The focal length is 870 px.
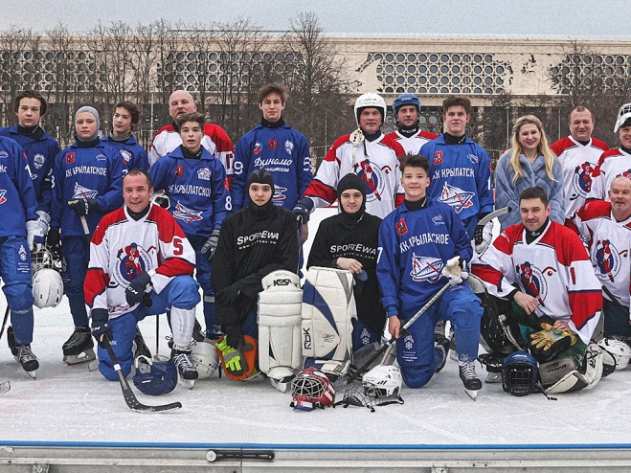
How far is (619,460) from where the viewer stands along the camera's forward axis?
3.80 meters

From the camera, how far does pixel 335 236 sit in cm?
592

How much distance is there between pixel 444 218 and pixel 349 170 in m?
1.17

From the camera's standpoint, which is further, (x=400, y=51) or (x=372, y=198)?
(x=400, y=51)

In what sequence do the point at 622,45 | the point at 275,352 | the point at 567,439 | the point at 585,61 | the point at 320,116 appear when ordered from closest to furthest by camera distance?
the point at 567,439
the point at 275,352
the point at 320,116
the point at 585,61
the point at 622,45

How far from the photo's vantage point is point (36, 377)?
6.11 meters

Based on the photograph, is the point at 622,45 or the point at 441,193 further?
the point at 622,45

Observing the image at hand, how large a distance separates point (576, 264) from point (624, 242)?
28.0 inches

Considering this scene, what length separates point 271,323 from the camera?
549cm

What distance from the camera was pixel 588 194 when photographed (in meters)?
6.69

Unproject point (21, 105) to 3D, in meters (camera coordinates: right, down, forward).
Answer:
(-2.11, -0.94, 6.48)

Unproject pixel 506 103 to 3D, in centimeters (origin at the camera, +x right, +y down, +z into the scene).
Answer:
(1208, -841, 5451)

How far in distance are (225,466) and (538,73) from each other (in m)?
75.5

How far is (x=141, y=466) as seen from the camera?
12.7 feet

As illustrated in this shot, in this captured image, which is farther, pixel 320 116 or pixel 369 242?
pixel 320 116

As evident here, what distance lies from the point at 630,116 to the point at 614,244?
3.37 feet

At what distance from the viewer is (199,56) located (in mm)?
47988

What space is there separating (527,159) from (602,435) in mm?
2746

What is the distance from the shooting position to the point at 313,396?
507 centimetres

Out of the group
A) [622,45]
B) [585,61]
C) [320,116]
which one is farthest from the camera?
[622,45]

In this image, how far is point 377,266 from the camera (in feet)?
18.5

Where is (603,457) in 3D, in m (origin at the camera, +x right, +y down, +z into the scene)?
(1.28, 0.98, 3.82)

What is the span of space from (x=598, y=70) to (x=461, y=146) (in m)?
50.2
